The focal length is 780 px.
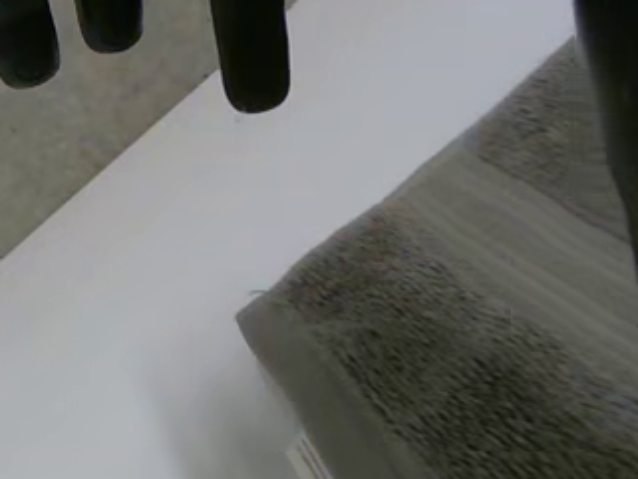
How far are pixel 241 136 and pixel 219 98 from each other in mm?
78

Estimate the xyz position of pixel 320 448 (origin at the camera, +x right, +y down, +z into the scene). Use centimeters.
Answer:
(0.1, 7.0, 25.9)

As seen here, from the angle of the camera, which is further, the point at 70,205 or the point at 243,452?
the point at 70,205

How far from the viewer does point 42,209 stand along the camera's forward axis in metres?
0.592

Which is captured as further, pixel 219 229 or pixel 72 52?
pixel 72 52

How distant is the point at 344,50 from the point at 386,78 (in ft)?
0.220

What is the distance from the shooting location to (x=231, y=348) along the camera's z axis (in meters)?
0.331

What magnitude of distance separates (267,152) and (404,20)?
0.120 meters

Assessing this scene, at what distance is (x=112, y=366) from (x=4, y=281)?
0.219 m

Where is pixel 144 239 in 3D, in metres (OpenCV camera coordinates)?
(-0.105, 0.000, 0.465)

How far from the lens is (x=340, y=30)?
0.534 metres

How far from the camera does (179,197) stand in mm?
479

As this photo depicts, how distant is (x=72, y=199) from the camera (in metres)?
0.592

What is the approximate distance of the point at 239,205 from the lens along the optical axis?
0.429 metres

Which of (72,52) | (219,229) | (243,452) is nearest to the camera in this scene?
(243,452)

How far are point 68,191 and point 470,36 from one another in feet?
1.069

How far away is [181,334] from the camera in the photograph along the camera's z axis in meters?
0.364

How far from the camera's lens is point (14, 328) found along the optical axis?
0.484 meters

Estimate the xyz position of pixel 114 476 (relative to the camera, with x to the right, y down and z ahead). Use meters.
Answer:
(-0.085, 0.098, 0.313)

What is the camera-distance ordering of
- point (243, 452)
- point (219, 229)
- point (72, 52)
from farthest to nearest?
point (72, 52) → point (219, 229) → point (243, 452)

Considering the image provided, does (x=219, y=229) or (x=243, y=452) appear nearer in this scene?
(x=243, y=452)

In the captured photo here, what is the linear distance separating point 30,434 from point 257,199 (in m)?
0.170

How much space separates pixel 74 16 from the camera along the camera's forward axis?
552 millimetres
